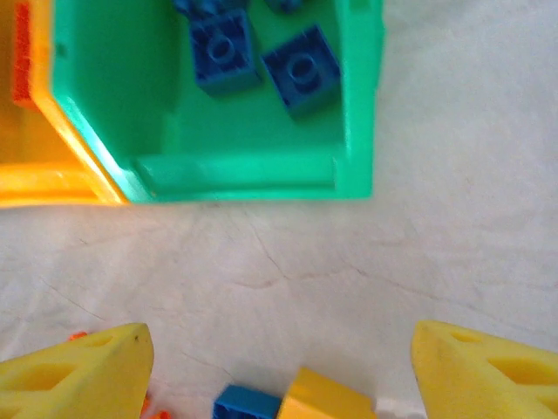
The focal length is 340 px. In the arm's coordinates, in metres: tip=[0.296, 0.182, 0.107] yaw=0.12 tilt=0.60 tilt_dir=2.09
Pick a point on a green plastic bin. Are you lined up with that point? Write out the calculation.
Green plastic bin: pixel (261, 175)
Going straight down, the gripper lands at: (324, 291)
Error right in the picture ≈ -0.020 m
Error up in the picture ≈ 0.056 m
Picture right, in the arm's axes = (cos(yaw), sin(yaw)) = (cos(0.12), sin(0.12)) = (0.993, 0.120)
Picture up, in the arm's axes = (-sin(yaw), cos(yaw)) = (-0.120, 0.993)
Move = error right * picture right + error up * picture up = -0.020 * (0.993, 0.120) + 0.056 * (-0.120, 0.993) = (-0.027, 0.053) m
Goal = tip + move = (0.296, 0.182) + (-0.027, 0.053) = (0.269, 0.235) m
Length of the move = sqrt((-0.027)^2 + 0.053^2) = 0.059 m
Lined up (within 0.02 m)? 0.059 >= 0.02, so no
